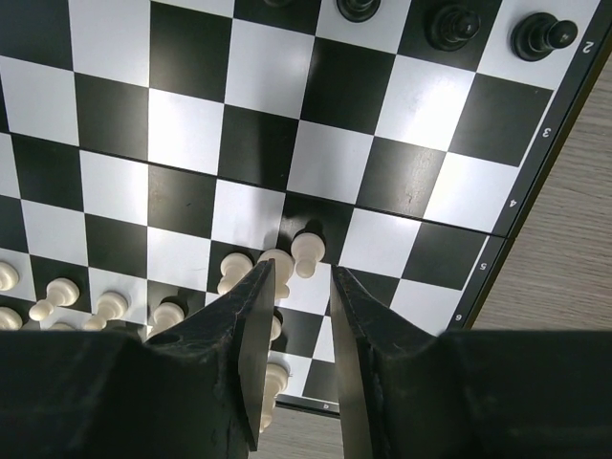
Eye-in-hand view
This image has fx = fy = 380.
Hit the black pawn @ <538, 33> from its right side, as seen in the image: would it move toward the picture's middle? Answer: yes
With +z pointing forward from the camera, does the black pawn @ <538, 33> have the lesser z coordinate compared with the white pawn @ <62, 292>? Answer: yes
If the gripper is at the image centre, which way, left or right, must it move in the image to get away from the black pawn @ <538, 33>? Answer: left
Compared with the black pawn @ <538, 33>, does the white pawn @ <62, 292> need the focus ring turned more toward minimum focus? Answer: no
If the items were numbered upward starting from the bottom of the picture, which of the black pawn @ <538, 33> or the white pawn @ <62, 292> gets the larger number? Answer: the black pawn
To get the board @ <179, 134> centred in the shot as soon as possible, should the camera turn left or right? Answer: left
